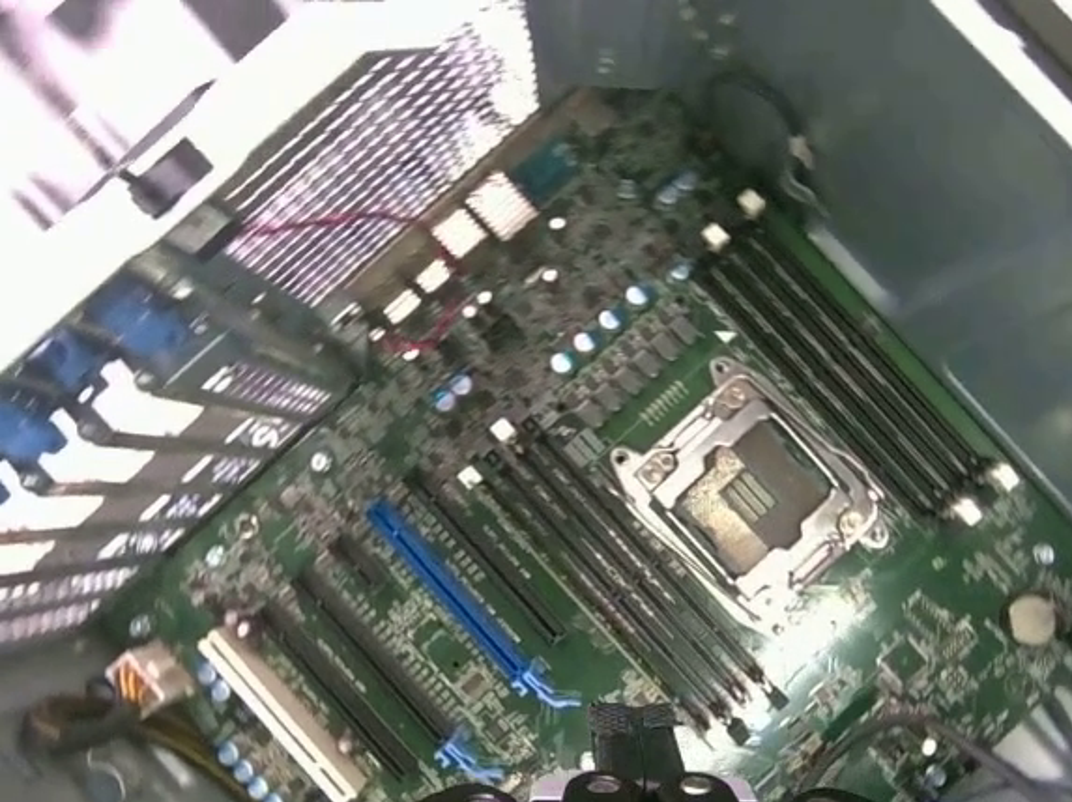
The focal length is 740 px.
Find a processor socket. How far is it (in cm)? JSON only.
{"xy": [745, 490], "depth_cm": 30.1}
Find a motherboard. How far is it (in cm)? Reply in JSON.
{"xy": [633, 462], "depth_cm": 30.0}
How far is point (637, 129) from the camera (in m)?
0.309
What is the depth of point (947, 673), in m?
0.298
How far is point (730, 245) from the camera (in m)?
0.298
